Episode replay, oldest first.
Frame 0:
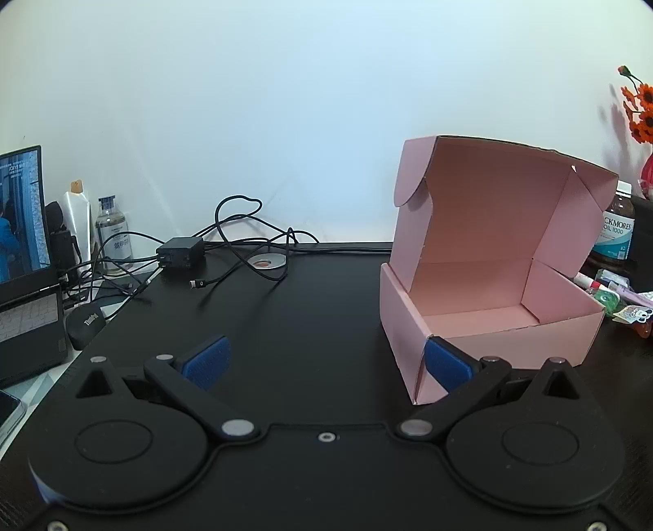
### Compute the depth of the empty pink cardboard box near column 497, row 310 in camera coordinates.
Approximately 0.287m

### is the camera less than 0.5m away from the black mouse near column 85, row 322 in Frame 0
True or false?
True

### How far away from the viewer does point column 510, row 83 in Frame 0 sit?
Approximately 0.427m

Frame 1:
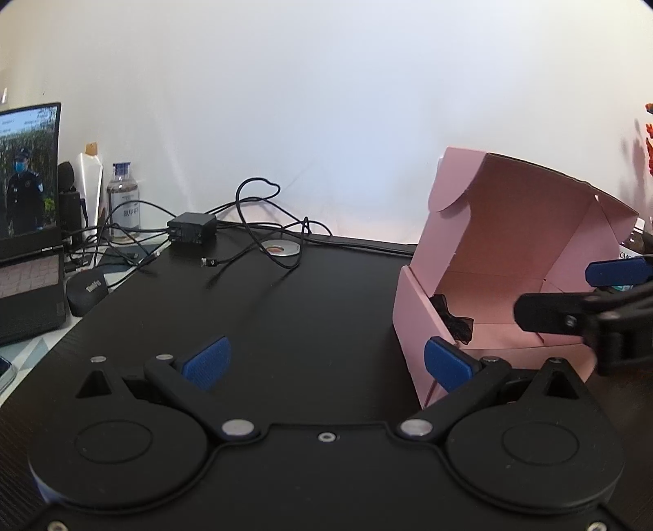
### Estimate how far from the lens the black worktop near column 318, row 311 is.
Approximately 0.290m

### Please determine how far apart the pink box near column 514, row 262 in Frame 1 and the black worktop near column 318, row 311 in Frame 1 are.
Approximately 0.197m

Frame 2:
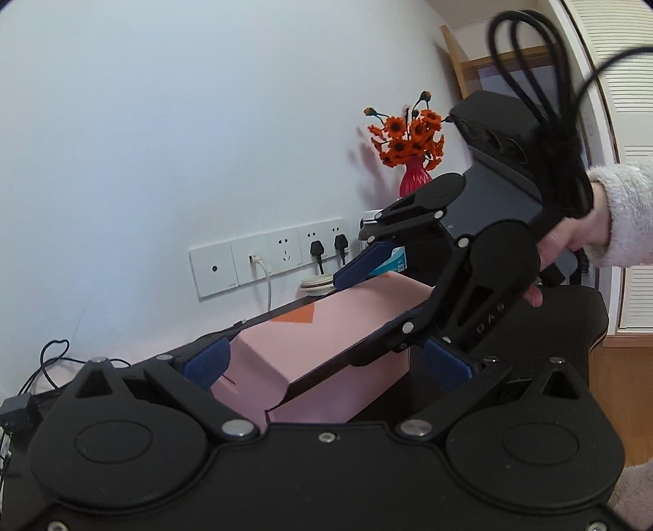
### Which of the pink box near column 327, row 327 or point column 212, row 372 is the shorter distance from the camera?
Point column 212, row 372

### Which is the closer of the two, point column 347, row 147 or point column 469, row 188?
Point column 469, row 188

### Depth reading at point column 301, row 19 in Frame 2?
Approximately 0.700m

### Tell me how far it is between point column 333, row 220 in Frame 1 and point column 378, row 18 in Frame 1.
Approximately 0.372m

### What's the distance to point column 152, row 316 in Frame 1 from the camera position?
Approximately 0.240m

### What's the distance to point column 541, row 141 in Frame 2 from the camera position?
Approximately 0.115m

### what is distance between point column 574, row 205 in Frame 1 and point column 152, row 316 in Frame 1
Approximately 0.392m

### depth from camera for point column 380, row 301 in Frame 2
Approximately 0.227m

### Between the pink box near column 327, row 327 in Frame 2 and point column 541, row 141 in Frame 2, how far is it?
Approximately 0.171m

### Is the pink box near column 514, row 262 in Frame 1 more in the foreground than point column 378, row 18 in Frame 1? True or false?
True

